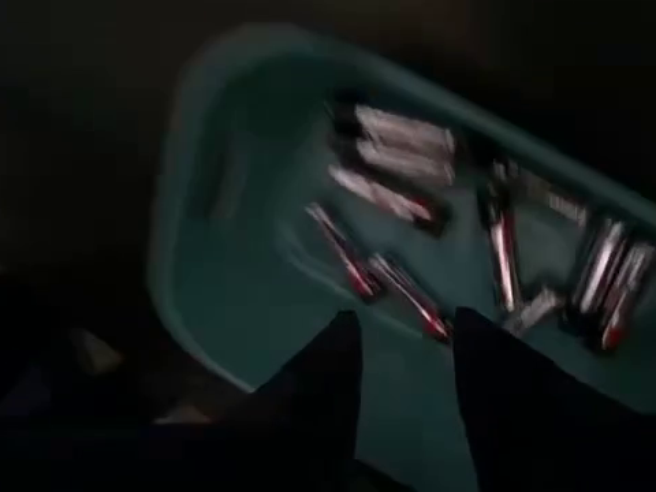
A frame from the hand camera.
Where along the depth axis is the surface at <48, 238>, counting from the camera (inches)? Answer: 10.2 inches
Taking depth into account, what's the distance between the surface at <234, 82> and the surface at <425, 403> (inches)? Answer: 4.8 inches
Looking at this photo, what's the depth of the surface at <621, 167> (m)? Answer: 0.128 metres
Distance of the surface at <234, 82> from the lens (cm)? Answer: 11.6 centimetres
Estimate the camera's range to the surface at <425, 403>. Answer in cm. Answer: 15.5 centimetres
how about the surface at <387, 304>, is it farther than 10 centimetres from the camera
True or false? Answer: true
